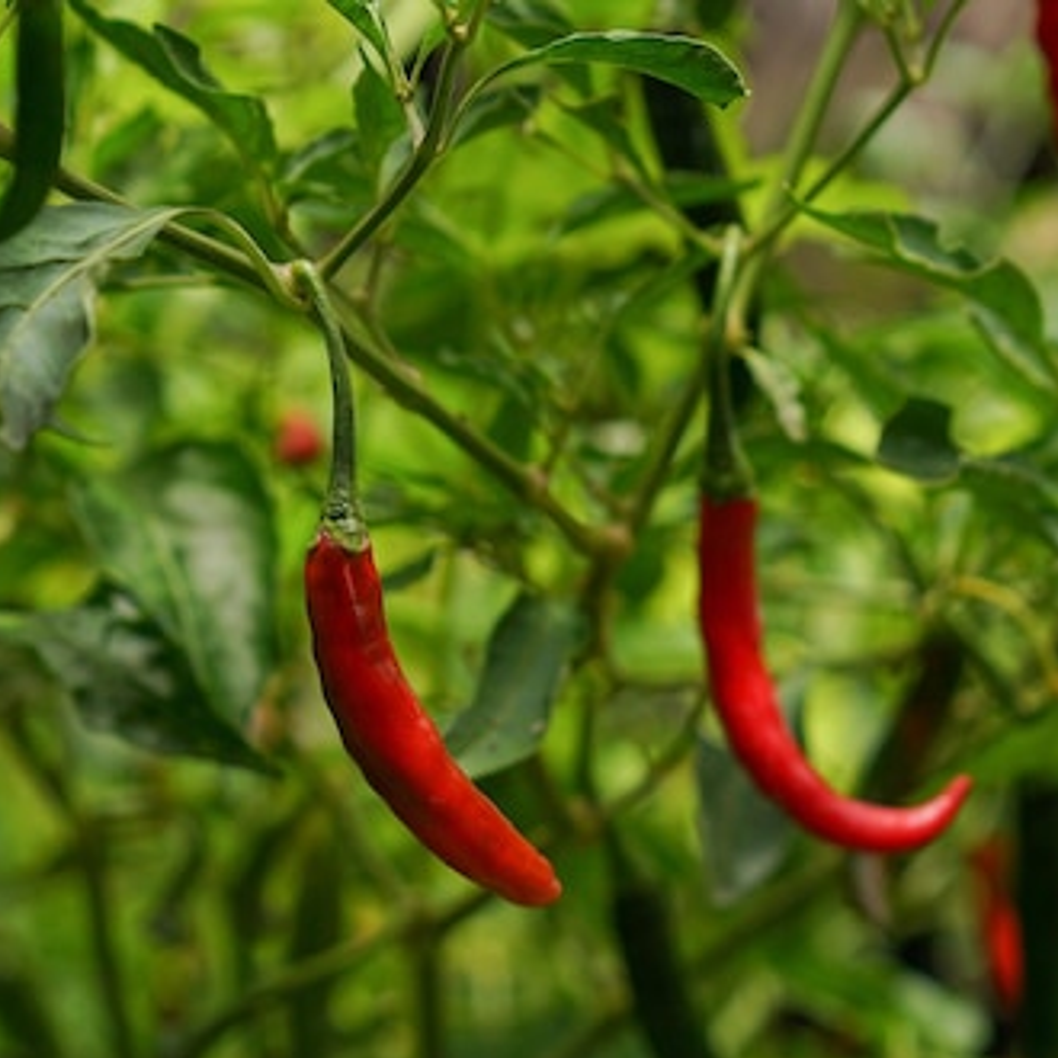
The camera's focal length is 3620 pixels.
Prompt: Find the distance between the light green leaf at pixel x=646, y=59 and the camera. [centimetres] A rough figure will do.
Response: Maybe 49 centimetres.

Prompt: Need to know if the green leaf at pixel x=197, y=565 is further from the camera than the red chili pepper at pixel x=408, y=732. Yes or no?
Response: Yes

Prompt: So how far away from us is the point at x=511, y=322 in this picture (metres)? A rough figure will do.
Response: Around 0.65 metres.

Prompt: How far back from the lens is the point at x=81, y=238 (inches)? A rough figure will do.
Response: I'd estimate 19 inches.

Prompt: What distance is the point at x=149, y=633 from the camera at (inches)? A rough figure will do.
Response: Maybe 23 inches.

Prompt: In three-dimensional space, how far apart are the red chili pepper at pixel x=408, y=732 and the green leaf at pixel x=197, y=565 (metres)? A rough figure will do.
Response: It comes to 0.10 metres.

